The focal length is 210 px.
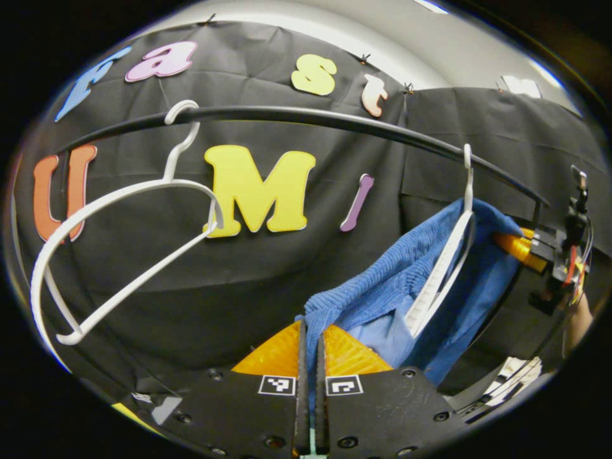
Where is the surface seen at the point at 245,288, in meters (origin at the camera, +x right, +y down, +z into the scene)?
(-0.200, 0.216, 0.618)

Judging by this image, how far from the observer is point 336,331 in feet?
0.380

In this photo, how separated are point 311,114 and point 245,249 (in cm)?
50.1

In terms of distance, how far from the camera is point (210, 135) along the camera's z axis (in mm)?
427

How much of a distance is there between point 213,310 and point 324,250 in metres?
0.475

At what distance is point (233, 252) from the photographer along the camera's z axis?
553 millimetres

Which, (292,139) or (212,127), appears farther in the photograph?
(292,139)

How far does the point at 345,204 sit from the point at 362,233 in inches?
7.37

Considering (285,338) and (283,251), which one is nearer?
(285,338)

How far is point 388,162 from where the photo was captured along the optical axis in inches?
32.05

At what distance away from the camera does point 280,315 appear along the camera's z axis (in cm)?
78.3

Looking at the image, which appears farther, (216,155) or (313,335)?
(216,155)

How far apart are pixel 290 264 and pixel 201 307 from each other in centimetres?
35.1

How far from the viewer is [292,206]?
615 millimetres

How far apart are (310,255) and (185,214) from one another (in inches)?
17.80

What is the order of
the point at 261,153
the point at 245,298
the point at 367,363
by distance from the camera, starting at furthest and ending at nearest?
the point at 245,298, the point at 261,153, the point at 367,363

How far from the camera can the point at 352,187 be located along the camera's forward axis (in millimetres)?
752

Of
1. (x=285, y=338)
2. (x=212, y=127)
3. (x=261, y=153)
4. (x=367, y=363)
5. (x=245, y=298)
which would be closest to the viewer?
(x=367, y=363)

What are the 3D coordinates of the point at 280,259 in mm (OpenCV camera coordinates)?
(-83, 110, 660)

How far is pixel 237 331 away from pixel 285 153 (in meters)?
0.755

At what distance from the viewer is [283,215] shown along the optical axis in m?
0.608

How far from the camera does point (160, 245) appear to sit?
43.4 cm

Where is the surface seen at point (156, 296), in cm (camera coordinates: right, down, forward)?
(-44.3, 21.7, 45.2)
